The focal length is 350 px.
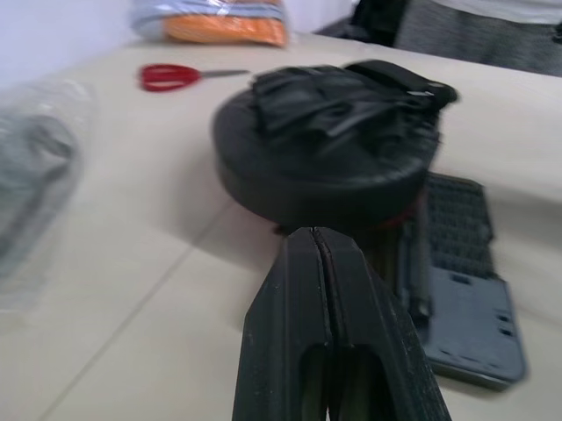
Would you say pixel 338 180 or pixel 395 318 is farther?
pixel 338 180

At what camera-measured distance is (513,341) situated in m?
0.21

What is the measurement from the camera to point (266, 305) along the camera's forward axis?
0.07 metres

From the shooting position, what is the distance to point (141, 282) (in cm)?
25.8

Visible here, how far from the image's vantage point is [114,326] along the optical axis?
0.23 meters

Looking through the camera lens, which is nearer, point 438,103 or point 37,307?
point 37,307

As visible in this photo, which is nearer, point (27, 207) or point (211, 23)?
point (27, 207)

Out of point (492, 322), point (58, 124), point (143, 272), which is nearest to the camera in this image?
point (492, 322)

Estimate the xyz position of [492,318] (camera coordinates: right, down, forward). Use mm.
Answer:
(140, 69, 225)

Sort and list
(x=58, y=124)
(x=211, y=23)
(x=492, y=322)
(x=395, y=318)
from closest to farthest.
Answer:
1. (x=395, y=318)
2. (x=492, y=322)
3. (x=58, y=124)
4. (x=211, y=23)

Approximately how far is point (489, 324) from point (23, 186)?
37.6 cm

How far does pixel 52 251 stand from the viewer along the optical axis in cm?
27.9

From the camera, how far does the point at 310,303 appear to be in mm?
63

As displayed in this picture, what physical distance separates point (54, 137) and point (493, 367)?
0.42 meters

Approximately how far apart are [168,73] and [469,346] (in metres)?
0.52

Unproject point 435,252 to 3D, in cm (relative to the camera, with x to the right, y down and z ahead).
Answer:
(12.0, 2.9, 26.7)

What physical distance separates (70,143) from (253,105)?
209mm

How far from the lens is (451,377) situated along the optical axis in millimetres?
208

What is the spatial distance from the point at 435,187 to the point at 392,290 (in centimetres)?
13.8

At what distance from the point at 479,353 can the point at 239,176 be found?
198mm

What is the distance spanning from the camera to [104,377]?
20.7cm

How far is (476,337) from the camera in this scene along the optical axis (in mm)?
216

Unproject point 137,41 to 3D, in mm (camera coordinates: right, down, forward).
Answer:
(-273, -331, 647)
